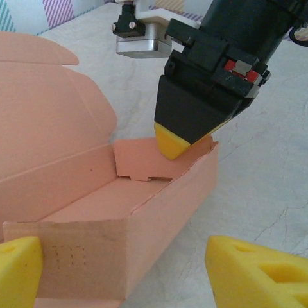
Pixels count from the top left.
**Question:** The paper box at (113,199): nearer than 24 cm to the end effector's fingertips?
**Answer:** Yes

